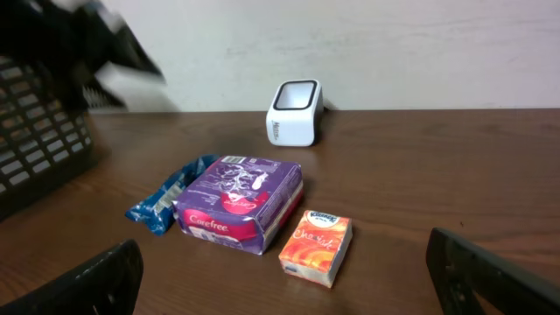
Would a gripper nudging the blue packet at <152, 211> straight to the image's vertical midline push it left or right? right
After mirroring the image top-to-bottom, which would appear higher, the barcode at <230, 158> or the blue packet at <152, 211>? the blue packet
